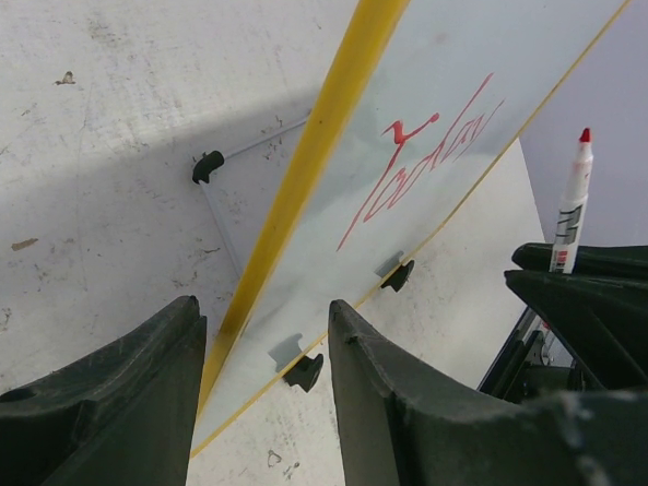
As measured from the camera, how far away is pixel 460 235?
57.6 centimetres

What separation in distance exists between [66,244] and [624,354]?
29.1 cm

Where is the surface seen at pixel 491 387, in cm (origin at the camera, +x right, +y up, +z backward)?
(20.1, -17.5, -58.6)

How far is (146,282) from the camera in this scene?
26.6 cm

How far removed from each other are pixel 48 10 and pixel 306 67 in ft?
0.668

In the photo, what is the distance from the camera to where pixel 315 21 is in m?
0.408

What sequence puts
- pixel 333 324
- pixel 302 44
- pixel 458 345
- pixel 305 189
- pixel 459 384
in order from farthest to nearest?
1. pixel 458 345
2. pixel 302 44
3. pixel 333 324
4. pixel 305 189
5. pixel 459 384

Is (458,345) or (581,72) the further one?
(581,72)

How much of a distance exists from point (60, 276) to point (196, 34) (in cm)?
18.3

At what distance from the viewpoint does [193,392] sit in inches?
5.07

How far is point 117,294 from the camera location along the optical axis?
0.824ft

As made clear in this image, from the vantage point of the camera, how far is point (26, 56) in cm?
22.8

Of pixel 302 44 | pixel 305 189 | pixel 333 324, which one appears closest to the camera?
pixel 305 189

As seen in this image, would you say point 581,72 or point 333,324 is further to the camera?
point 581,72

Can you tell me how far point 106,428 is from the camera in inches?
2.58

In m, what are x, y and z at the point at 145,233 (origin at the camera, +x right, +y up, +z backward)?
(-0.104, 0.006, -0.268)

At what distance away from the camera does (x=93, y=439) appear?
0.200 ft

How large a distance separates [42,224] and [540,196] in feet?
2.675

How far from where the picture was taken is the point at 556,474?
0.033 meters

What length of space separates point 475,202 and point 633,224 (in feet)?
1.137

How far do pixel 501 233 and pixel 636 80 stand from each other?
30.3 cm

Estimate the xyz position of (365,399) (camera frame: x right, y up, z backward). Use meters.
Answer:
(0.007, -0.027, -0.082)

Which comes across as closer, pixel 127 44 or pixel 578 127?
pixel 127 44
